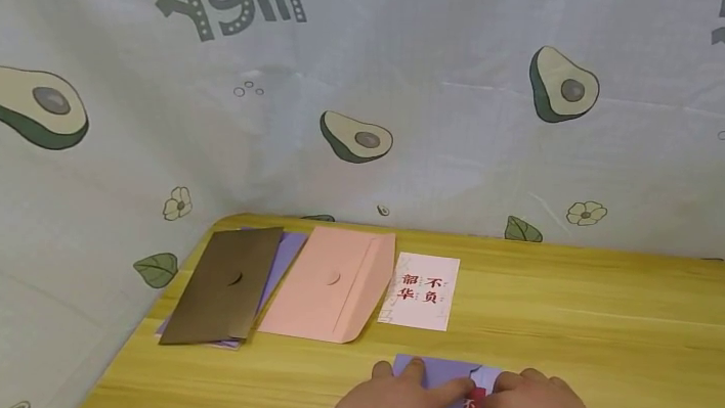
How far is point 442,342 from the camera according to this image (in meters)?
0.59

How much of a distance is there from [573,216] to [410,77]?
1.067ft

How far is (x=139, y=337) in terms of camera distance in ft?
2.12

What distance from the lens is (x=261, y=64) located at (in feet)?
2.04

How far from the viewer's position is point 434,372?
55.6cm

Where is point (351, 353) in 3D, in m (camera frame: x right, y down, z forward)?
(-0.013, 0.206, 0.594)

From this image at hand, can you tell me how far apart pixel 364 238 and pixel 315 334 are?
0.621 feet

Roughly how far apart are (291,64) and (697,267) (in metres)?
0.65

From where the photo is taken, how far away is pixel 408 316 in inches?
24.77

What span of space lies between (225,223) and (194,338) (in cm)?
22.5

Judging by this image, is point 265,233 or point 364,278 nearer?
point 364,278

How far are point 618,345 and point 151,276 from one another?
0.61m

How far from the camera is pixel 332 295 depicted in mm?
668

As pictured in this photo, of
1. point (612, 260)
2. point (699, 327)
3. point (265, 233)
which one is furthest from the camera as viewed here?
point (265, 233)

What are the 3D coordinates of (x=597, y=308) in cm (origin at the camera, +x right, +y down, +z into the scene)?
(32.3, 16.1, 60.8)

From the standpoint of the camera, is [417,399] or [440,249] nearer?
[417,399]

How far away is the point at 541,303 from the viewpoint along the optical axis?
0.63 meters

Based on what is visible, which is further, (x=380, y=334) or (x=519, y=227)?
(x=519, y=227)

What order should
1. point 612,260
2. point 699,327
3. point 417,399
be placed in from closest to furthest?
point 417,399, point 699,327, point 612,260

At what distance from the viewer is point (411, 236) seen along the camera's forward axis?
753mm

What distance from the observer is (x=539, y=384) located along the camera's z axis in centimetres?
43.7

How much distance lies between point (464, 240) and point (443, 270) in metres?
0.07

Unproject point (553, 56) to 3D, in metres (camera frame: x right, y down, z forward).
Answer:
(0.215, -0.187, 0.522)
